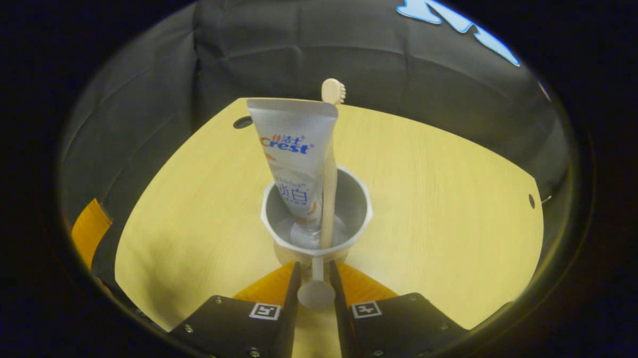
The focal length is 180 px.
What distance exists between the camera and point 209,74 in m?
0.429

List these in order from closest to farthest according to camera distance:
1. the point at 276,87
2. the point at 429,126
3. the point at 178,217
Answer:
the point at 178,217
the point at 429,126
the point at 276,87

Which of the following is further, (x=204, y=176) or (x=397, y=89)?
(x=397, y=89)

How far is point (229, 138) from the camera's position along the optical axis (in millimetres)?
366

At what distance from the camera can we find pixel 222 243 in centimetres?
21.3

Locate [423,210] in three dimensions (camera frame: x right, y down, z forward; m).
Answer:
(0.173, 0.057, 0.242)

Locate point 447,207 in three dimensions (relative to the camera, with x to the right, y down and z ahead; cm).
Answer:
(23.1, 5.6, 23.9)

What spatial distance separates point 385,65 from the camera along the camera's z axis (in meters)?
0.308

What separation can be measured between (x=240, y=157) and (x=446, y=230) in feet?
1.358

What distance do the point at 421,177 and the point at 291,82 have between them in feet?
1.527

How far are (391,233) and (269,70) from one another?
60.4 centimetres

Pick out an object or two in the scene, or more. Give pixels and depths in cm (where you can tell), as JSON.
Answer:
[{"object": "toothpaste tube", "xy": [293, 158]}, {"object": "wooden desktop", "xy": [432, 201], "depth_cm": 25.0}, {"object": "white cup", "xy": [353, 203]}, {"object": "wooden toothbrush", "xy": [328, 169]}]

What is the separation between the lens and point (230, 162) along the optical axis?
31.6cm

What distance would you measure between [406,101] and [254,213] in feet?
1.492

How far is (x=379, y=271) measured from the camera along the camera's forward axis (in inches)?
7.40

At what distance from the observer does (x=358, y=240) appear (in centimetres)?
21.9

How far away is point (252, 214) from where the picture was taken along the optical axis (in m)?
0.243

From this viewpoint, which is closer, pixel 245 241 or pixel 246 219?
pixel 245 241
